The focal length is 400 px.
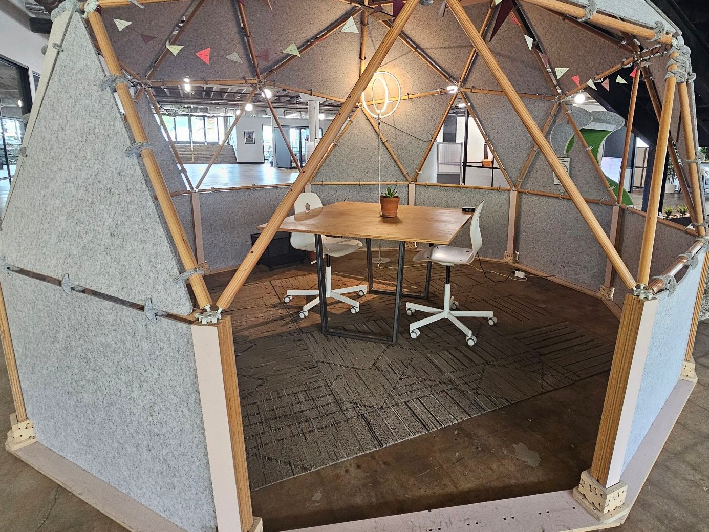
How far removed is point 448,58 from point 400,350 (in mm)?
4036

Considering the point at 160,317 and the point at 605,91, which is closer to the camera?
the point at 160,317

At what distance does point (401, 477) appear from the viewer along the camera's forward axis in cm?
225

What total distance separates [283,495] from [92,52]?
2205 millimetres

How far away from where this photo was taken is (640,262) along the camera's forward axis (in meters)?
1.70

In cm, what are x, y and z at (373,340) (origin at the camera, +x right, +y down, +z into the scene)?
(22, 63, 365)

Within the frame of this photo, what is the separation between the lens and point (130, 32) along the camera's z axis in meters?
3.42

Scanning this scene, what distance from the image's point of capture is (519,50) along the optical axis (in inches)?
173

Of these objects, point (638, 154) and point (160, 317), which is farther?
point (638, 154)

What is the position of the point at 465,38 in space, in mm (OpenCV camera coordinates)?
(1414, -2873, 4596)

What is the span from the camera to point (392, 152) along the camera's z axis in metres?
6.18

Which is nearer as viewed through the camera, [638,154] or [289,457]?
[289,457]

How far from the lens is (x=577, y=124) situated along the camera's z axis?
3.97 m

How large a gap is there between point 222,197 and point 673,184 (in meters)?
14.7

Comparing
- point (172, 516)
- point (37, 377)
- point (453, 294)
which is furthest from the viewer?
point (453, 294)

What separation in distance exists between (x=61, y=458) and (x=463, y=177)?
20.8 feet

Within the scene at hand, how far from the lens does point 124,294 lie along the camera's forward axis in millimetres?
1804

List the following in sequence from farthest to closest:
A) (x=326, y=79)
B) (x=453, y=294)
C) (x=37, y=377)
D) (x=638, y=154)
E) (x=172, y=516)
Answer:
1. (x=638, y=154)
2. (x=326, y=79)
3. (x=453, y=294)
4. (x=37, y=377)
5. (x=172, y=516)

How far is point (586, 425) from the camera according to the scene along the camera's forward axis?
248 cm

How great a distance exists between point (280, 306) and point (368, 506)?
2.67 m

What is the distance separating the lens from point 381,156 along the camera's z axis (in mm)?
6326

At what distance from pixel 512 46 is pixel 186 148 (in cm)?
2276

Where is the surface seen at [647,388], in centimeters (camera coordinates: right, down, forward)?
(154, 63, 195)
